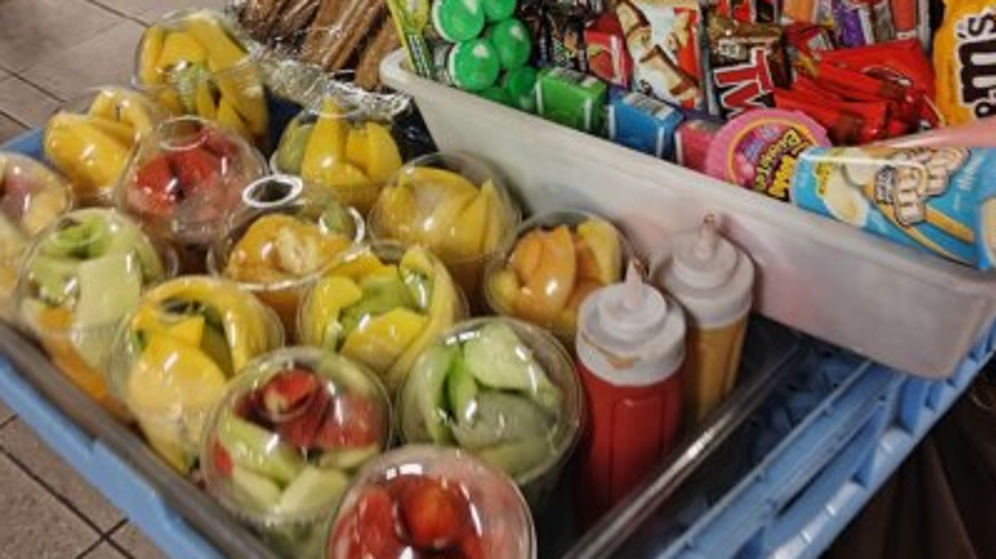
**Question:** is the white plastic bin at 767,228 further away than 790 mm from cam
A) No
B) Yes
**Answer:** B

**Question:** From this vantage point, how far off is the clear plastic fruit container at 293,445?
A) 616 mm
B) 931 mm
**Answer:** B

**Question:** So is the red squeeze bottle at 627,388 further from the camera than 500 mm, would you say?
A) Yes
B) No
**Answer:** A

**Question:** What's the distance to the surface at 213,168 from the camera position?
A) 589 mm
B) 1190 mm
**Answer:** B

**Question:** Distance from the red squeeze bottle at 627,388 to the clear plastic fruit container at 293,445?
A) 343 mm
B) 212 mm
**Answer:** B

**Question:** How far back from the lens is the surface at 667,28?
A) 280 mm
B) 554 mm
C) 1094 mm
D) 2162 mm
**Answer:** C

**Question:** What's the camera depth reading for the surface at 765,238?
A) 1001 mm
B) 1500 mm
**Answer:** A

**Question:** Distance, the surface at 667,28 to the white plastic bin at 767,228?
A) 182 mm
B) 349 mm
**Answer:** A

